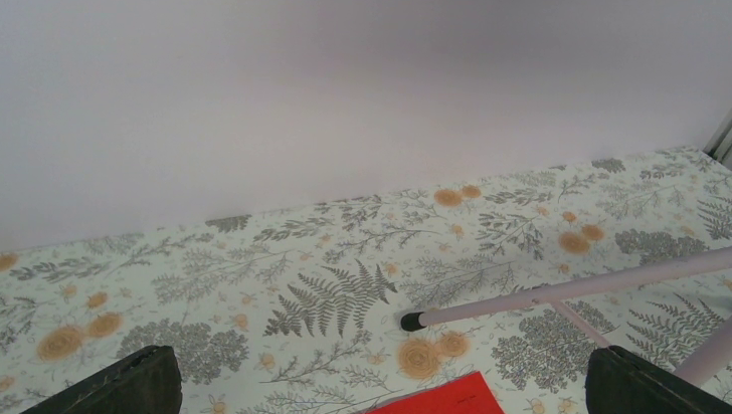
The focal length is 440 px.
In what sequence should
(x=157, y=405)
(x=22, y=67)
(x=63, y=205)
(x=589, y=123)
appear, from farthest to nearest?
(x=589, y=123) > (x=63, y=205) > (x=22, y=67) > (x=157, y=405)

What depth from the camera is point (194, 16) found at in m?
0.419

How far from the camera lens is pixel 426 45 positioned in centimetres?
50.4

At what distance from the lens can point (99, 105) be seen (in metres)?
0.449

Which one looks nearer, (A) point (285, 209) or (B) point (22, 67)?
(B) point (22, 67)

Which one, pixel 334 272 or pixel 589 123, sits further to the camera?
pixel 589 123

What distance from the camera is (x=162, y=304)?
0.482 meters

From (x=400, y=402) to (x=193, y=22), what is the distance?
0.412m

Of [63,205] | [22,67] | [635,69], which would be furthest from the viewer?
[635,69]

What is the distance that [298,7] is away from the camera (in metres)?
0.440

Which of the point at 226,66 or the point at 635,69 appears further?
the point at 635,69

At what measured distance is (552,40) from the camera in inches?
21.46

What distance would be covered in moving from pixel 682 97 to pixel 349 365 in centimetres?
66.7

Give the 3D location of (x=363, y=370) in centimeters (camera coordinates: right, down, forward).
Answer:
(-0.2, 16.2, 43.0)

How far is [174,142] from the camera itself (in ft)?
1.638

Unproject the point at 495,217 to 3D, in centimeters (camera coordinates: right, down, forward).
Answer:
(18.1, 1.5, 60.6)

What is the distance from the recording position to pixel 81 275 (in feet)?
1.670

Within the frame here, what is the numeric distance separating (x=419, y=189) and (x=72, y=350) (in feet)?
1.521

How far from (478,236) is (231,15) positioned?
39.0 cm

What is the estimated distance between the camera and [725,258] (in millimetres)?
262

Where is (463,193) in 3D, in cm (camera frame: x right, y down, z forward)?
(14.5, -2.0, 64.5)

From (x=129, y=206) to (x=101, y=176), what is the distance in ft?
0.168

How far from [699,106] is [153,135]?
824 mm
